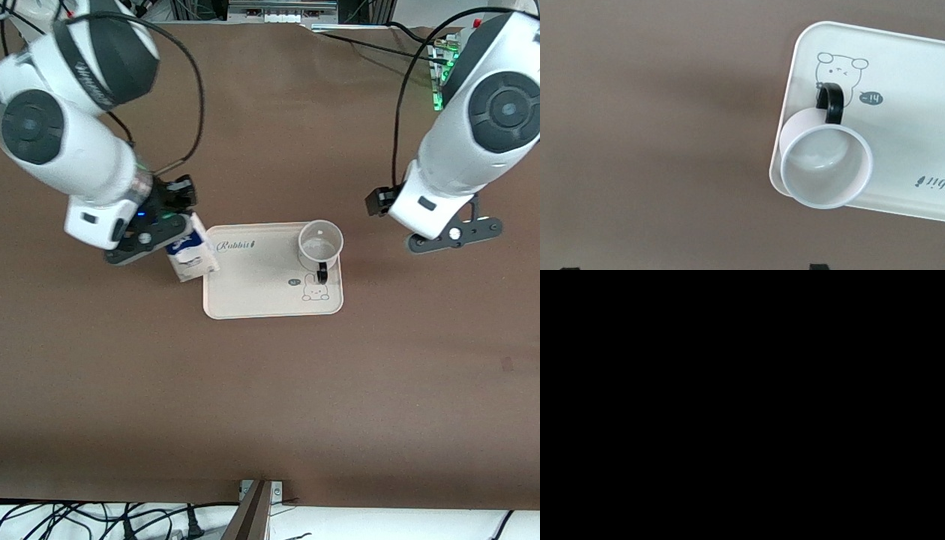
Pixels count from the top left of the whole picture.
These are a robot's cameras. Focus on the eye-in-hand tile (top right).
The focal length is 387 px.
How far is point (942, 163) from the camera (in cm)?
47.9
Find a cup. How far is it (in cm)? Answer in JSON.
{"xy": [827, 168], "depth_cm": 48.2}
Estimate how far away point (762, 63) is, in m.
0.452
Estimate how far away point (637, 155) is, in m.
0.498
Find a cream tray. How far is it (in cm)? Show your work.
Position in the image: (938, 115)
Endpoints: (893, 213), (923, 37)
Span in pixels = √((923 − 893)² + (213 − 37)²) = 179 px
True span ≈ 22.3 cm
Distance = focal length × true span ÷ span in pixels = 387 × 22.3 ÷ 179 = 48.2 cm
